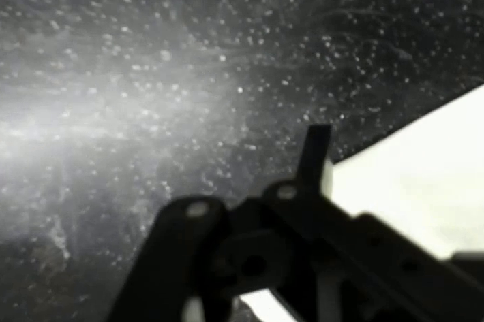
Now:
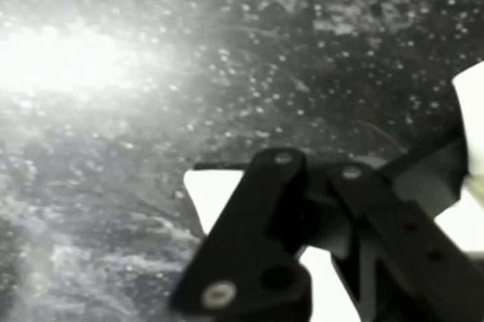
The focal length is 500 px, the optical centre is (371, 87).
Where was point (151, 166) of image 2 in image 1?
[276, 162]
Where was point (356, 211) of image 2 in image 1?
on the gripper
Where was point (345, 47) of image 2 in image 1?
[439, 8]
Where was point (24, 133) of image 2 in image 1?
[155, 156]
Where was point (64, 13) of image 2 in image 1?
[176, 34]
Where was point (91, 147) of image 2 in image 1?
[218, 156]
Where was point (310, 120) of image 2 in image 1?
[417, 85]
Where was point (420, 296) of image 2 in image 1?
on the gripper
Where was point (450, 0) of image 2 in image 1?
out of view
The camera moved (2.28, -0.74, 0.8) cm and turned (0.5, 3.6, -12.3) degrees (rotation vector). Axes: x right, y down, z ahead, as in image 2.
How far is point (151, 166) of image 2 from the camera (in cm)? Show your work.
In image 1: (276, 162)
Lens distortion: small
Corrected for the turn = (276, 162) rotated by (-0.5, -3.6, 12.3) degrees = (229, 142)
Disparity in x = 229 - 151 = 78 px
Pixels from centre = 229 - 371 = -142 px
Depth = (focal length * move right - pixels from centre * move ahead) / disparity = (500 * 2.28 - (-142) * 0.8) / 78 = (1140 - (-113.6)) / 78 = 1253.6 / 78 = 16.1 cm
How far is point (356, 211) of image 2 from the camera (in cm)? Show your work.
In image 1: it moves with the camera, so can't triangulate
Depth by eye ≈ 10.7 cm
